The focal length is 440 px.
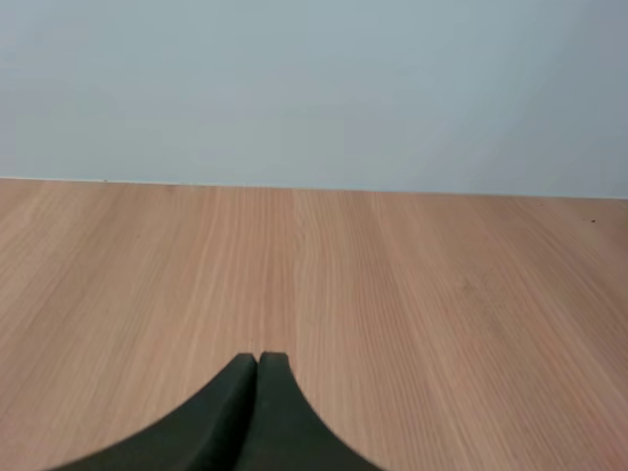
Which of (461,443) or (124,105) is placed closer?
(461,443)

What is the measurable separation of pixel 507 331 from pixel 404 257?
0.11 meters

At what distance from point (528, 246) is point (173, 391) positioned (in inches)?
13.50

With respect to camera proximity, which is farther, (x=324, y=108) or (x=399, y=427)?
(x=324, y=108)

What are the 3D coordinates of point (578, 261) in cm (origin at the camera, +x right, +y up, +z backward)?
(24.6, -2.5, -40.9)

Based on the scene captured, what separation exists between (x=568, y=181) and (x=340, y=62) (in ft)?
0.99

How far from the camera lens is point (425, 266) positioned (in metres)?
0.39

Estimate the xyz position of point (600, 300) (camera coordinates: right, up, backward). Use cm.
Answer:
(23.7, -5.4, -36.3)

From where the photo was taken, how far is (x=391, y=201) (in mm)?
485

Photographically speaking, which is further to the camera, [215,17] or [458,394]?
[215,17]

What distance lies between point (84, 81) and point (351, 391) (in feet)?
1.22

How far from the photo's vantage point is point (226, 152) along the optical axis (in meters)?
0.47

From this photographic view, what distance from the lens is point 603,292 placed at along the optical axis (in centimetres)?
37.3

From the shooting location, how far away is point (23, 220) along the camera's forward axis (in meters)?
0.41

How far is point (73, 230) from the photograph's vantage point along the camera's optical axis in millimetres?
396

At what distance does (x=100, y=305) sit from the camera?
31.8 centimetres

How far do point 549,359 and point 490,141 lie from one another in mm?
258

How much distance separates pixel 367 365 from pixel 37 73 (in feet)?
1.31

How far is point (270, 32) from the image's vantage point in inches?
16.00

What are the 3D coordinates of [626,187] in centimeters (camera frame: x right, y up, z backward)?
(36.9, 5.6, -52.1)

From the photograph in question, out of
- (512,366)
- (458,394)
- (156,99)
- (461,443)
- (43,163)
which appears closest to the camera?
(461,443)

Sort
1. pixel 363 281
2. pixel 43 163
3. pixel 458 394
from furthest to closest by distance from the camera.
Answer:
pixel 43 163 > pixel 363 281 > pixel 458 394

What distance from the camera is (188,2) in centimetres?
38.8
